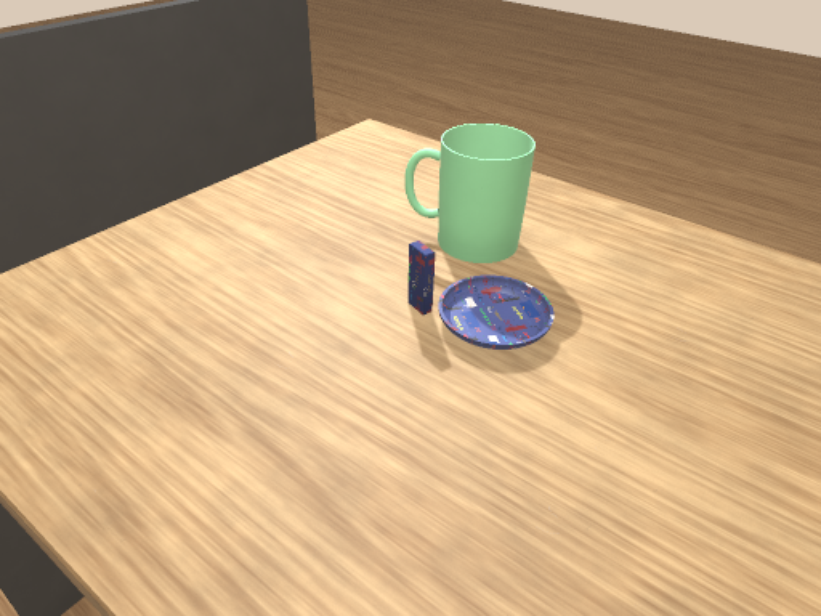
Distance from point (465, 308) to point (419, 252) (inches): 3.1
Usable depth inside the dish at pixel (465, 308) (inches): 0.5
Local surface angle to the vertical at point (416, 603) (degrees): 90
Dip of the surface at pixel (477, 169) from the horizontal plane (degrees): 90
